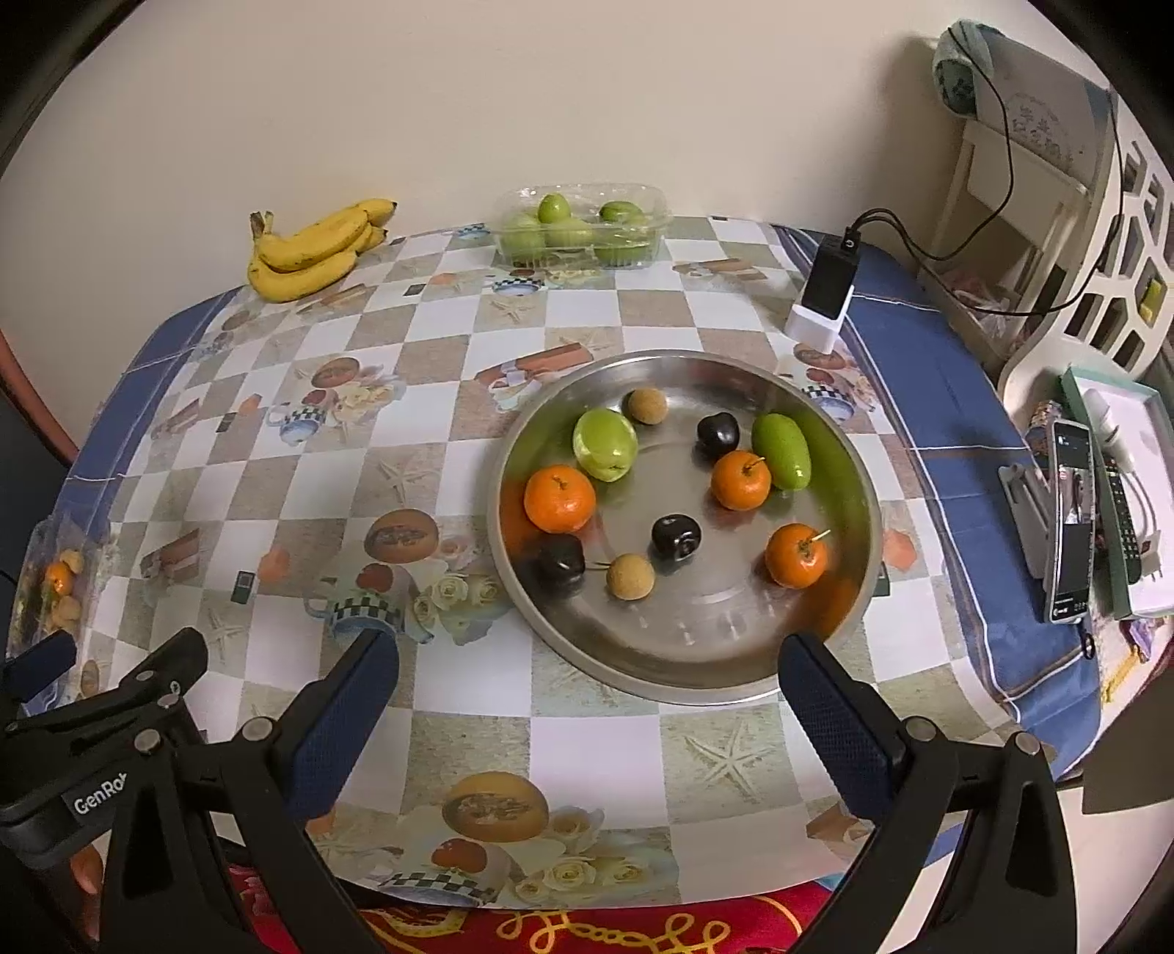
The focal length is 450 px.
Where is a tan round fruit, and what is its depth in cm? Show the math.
Location: (629, 574)
Opposite edges: (607, 577), (654, 577)
Size in pixels = 654 - 607 = 47 px
Physical size ≈ 2.6 cm
Depth = focal length · physical size / size in pixels = 450 · 2.6 / 47 = 24.9 cm
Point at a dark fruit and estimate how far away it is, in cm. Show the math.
Location: (674, 534)
Opposite edges: (651, 537), (701, 537)
Size in pixels = 701 - 651 = 50 px
Physical size ≈ 2.8 cm
Depth = focal length · physical size / size in pixels = 450 · 2.8 / 50 = 25.2 cm
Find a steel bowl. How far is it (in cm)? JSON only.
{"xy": [698, 641], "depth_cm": 23.7}
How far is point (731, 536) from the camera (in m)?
0.268
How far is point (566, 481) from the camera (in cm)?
25.3
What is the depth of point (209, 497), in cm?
30.0
